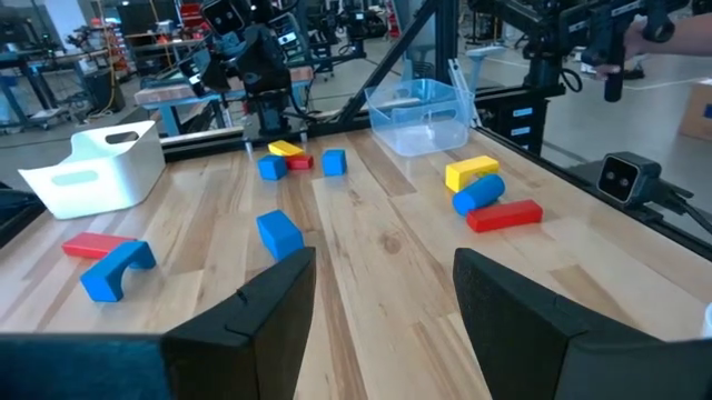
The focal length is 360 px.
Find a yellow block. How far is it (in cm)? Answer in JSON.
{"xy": [483, 166], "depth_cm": 46.0}
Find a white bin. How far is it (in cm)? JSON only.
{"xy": [102, 179], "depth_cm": 49.7}
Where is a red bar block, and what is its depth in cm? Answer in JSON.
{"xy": [300, 161], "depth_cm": 58.6}
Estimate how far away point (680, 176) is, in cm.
199.7
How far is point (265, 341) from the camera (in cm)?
6.1
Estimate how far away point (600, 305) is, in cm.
28.4
